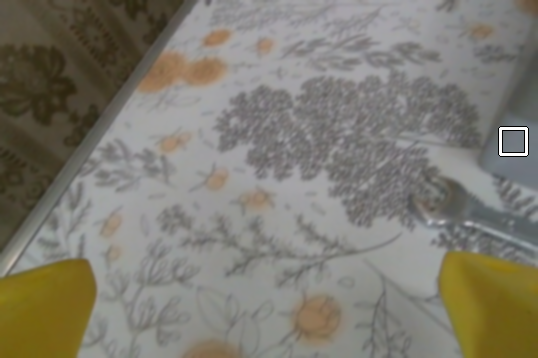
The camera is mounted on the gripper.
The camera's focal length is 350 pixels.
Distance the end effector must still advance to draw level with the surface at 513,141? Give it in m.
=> 0.063 metres.
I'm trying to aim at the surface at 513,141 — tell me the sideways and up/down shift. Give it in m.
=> Right 0.107 metres / up 0.010 metres.
